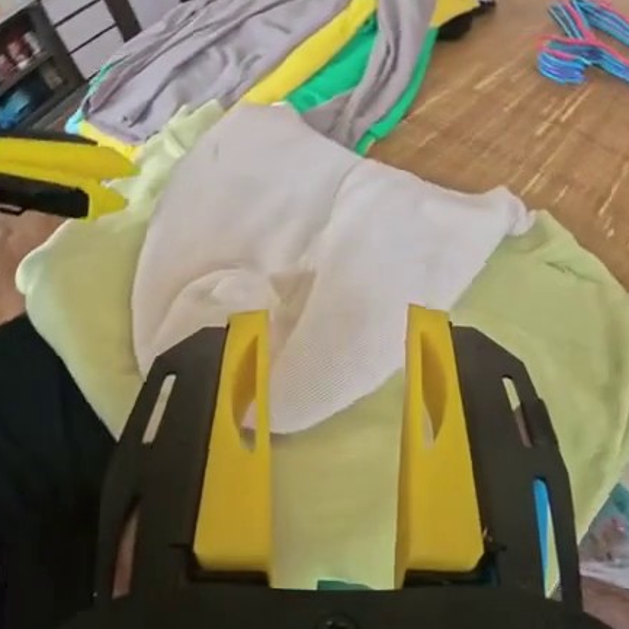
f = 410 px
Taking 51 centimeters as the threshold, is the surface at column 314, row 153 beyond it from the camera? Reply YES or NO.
NO
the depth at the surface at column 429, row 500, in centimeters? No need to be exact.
Estimated at 7 centimeters.
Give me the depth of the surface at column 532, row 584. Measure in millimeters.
It's 52 millimeters away.
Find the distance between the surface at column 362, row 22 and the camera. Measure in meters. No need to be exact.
Maybe 0.52 meters.
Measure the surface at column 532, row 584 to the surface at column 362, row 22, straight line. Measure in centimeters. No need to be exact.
~68 centimeters
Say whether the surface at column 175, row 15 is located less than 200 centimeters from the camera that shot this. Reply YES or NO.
YES
